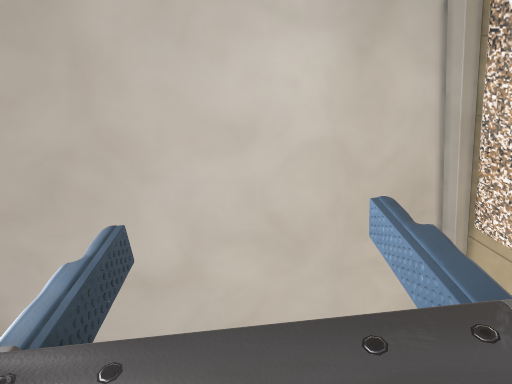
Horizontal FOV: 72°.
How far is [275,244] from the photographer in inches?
62.66

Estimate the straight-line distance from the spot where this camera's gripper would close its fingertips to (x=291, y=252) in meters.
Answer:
1.51

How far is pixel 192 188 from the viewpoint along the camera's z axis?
136.8 centimetres

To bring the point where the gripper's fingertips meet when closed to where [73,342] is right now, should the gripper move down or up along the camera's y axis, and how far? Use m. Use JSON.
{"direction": "down", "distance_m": 0.028}

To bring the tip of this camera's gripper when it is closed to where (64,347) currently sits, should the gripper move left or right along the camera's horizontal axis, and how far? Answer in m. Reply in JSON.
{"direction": "left", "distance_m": 0.037}

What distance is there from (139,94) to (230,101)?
12.33 inches

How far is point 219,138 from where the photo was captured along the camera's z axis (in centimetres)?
132.0

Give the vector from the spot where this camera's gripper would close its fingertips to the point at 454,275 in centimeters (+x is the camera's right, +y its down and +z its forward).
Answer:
(6.0, 0.6, -6.2)

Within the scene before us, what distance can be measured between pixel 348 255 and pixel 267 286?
1.419ft

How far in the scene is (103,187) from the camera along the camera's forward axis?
1.27 meters

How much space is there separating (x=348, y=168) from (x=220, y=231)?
619mm

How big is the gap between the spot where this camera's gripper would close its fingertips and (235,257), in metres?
1.42

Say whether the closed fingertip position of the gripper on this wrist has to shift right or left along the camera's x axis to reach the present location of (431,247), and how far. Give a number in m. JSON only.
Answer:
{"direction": "right", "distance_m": 0.061}

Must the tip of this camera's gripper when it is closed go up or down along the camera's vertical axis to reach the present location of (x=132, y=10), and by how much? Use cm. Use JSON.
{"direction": "up", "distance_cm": 57.4}

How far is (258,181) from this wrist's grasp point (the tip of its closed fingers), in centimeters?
127.8

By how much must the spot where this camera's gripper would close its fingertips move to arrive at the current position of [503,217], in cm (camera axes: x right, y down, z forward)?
(24.6, 0.7, 18.3)

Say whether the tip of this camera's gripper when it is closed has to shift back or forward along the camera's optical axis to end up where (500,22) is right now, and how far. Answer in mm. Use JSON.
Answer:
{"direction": "forward", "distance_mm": 120}

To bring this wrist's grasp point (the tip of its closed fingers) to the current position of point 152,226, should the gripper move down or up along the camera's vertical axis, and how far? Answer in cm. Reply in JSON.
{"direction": "down", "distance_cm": 11.8}

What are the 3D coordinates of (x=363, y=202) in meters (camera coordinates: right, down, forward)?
(0.501, 0.049, 1.643)

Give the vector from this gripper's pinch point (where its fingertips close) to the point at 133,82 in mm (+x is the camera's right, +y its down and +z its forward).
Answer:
(-400, -378, 997)
